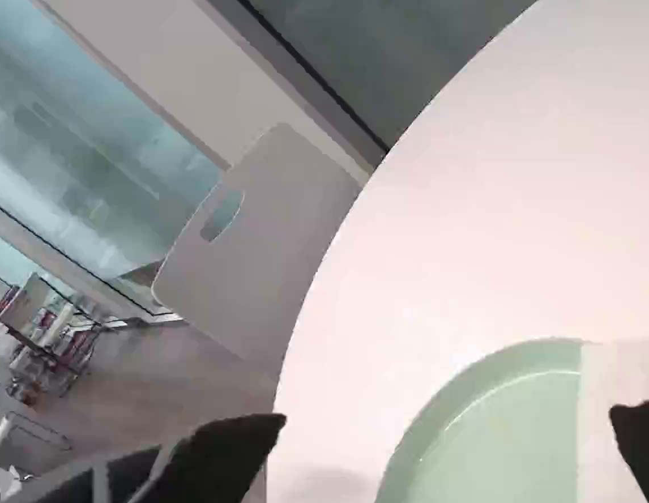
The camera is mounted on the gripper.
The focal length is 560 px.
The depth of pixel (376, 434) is 40.3 cm.
